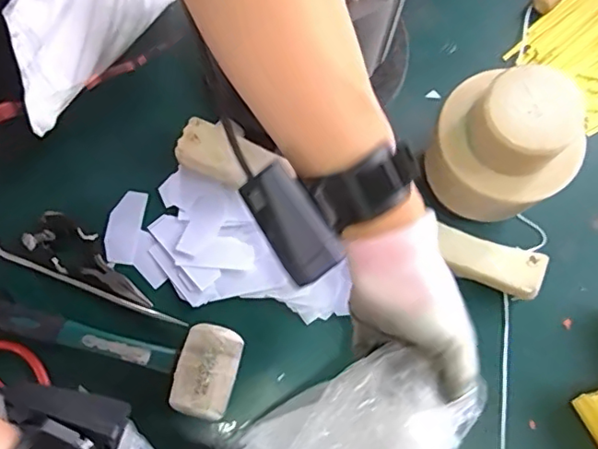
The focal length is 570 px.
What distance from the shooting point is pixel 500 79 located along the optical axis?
444 mm

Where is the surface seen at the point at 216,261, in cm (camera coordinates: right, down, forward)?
(-7.4, 3.3, 49.9)

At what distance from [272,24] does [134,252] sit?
0.275 metres

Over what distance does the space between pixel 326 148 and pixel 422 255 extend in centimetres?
8.8

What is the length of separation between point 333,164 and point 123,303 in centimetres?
25.4

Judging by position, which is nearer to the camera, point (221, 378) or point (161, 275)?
point (221, 378)

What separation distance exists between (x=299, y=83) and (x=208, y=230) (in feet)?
0.746

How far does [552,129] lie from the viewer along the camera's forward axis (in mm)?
440

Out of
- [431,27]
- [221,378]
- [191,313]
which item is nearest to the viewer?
[221,378]

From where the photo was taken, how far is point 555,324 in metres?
0.513

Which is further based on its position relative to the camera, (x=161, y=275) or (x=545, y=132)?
(x=161, y=275)

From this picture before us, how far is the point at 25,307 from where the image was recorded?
47.4cm

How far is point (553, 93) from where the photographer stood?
0.438m

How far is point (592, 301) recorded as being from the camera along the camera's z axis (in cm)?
52.1

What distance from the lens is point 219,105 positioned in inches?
21.93

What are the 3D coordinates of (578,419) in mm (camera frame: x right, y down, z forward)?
(235, 165, 482)

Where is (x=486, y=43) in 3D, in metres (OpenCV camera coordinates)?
(0.182, -0.174, 0.599)

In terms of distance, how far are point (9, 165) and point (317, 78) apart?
361 millimetres

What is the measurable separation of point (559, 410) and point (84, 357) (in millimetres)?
405

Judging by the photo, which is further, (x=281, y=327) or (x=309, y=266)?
(x=281, y=327)

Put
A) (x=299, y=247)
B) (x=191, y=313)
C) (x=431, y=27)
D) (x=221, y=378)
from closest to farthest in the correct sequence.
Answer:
(x=299, y=247) < (x=221, y=378) < (x=191, y=313) < (x=431, y=27)

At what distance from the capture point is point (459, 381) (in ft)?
1.208

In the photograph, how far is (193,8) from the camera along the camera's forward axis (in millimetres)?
320
